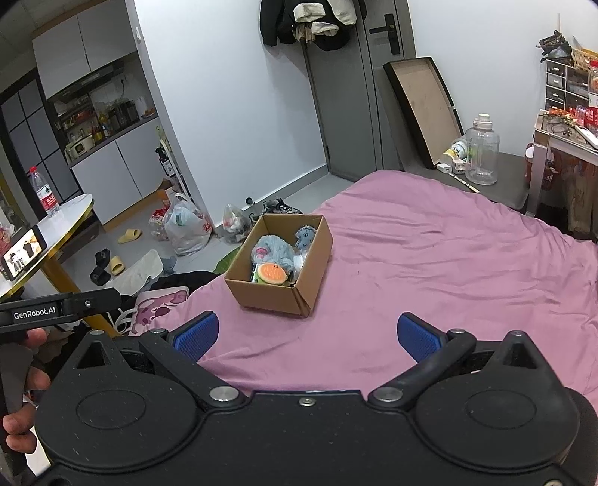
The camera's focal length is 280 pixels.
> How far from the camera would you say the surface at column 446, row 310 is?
425 millimetres
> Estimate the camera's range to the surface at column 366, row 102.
1335 millimetres
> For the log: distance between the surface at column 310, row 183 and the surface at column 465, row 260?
1465 millimetres
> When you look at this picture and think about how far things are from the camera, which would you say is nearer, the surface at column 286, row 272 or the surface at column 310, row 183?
the surface at column 286, row 272
